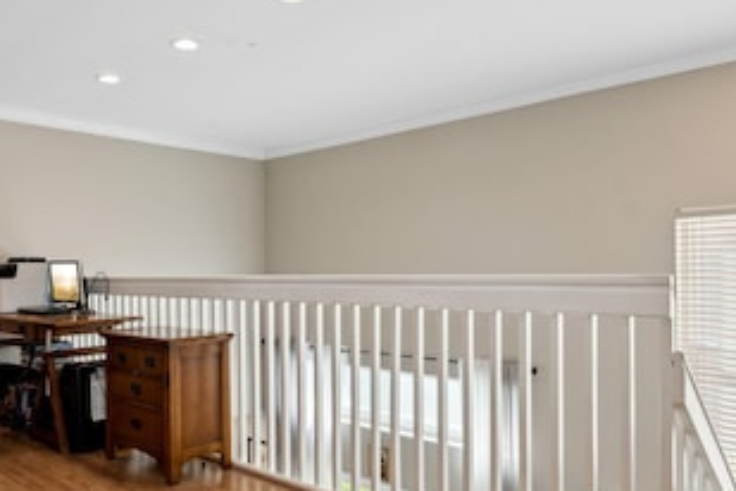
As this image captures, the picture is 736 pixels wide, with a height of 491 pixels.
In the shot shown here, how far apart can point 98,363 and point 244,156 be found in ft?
11.0

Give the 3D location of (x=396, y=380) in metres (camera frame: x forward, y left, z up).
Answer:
(2.67, -0.11, -0.58)

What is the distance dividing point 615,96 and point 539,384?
6.68 ft

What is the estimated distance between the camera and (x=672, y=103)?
4243 mm

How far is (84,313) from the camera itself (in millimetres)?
4123

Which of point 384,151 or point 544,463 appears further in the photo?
point 384,151

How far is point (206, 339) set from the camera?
3.19 m

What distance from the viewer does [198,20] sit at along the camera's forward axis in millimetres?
3344

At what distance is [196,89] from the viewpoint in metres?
4.57

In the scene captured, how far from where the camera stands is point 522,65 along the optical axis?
4.25 metres

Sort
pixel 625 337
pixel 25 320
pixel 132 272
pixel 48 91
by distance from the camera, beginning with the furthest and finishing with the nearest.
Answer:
pixel 132 272
pixel 48 91
pixel 25 320
pixel 625 337

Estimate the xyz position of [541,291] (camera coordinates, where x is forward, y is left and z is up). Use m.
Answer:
(2.30, -0.60, -0.17)

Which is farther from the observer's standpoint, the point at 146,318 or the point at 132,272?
the point at 132,272

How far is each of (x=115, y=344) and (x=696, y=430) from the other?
2781 mm

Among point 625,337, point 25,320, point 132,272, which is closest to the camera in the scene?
point 625,337

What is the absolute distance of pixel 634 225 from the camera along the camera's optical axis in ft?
14.2

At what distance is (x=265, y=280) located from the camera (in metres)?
3.20

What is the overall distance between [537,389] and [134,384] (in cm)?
283

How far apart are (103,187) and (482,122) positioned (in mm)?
3287

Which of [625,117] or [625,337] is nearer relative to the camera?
[625,337]

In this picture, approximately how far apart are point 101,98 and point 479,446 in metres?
3.85

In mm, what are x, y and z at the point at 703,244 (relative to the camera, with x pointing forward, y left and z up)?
(4094, -2025, -12)

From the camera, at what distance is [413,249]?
5523 mm
